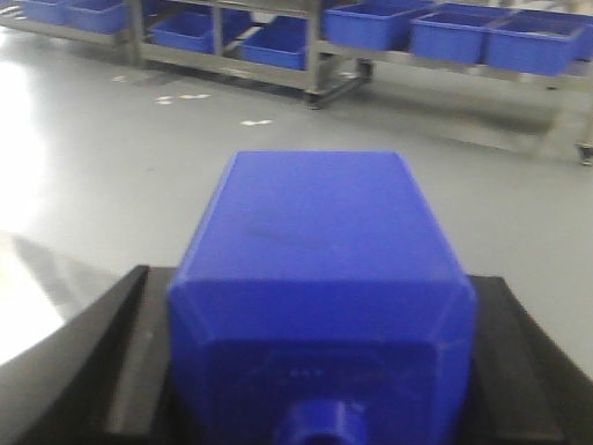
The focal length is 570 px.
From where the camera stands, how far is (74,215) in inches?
88.84

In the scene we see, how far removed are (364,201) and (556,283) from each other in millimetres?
1793

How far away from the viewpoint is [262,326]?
81 millimetres

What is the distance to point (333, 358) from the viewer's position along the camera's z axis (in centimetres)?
8.2

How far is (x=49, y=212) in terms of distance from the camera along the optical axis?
91.30 inches

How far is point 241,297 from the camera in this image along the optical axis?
84 mm

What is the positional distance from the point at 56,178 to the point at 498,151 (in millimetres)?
1872

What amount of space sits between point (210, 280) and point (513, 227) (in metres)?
1.97

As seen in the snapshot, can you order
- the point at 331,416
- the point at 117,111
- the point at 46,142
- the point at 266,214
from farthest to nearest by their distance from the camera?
the point at 117,111 → the point at 46,142 → the point at 266,214 → the point at 331,416

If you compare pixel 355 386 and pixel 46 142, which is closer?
pixel 355 386

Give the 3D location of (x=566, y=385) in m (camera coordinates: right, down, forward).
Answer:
(0.039, 0.024, 0.085)

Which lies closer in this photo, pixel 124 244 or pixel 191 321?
pixel 191 321

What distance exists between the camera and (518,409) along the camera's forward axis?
8.0 cm

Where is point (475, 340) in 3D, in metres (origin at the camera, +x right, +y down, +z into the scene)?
(0.029, 0.019, 0.095)

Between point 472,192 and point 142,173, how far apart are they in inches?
51.94

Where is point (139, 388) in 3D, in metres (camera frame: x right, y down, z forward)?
(-0.023, 0.024, 0.086)

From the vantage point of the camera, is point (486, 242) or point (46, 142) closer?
point (486, 242)

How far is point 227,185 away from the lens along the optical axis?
118 millimetres

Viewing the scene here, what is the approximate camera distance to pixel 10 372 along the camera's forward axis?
79 mm

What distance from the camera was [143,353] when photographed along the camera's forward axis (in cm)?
9.3

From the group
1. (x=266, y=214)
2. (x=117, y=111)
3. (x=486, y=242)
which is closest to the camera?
(x=266, y=214)

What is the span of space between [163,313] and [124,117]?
122.67 inches

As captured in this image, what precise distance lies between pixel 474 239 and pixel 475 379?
6.552ft
